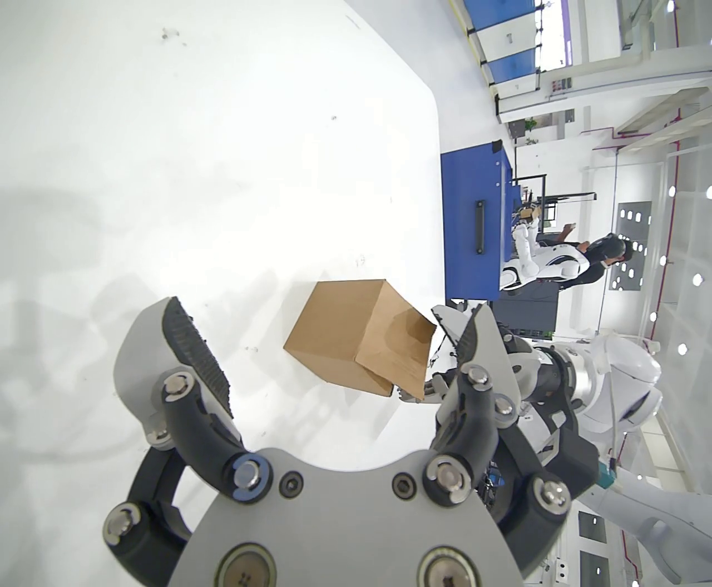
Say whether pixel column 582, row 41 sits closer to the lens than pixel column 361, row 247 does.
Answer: Nope.
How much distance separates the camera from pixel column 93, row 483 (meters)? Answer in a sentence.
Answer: Measured from the camera, pixel column 93, row 483 is 0.13m away.
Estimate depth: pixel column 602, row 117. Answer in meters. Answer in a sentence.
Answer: Pixel column 602, row 117 has a depth from the camera of 4.73m.
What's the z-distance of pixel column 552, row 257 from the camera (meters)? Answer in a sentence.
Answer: From the lens, pixel column 552, row 257 is about 1.95m away.
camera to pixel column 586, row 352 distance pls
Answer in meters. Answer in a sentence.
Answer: From the look of it, pixel column 586, row 352 is 0.26m from the camera.
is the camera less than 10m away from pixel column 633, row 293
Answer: Yep.
